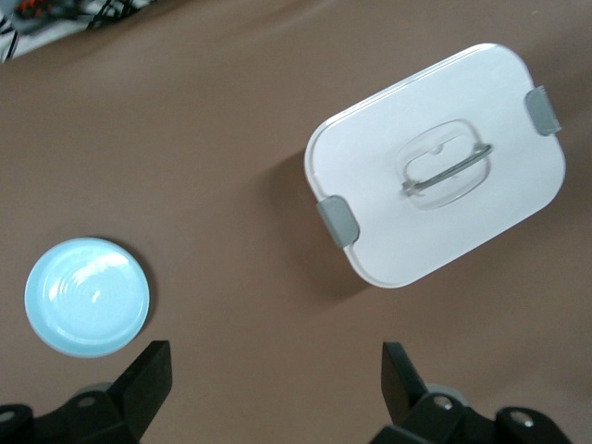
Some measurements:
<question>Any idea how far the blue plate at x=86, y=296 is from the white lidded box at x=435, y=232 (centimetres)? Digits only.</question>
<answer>53.5</answer>
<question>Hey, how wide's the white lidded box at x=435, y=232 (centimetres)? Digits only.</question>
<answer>24.1</answer>
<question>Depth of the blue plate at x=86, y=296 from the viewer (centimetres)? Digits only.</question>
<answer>56.4</answer>
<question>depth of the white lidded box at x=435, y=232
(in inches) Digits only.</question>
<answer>18.6</answer>
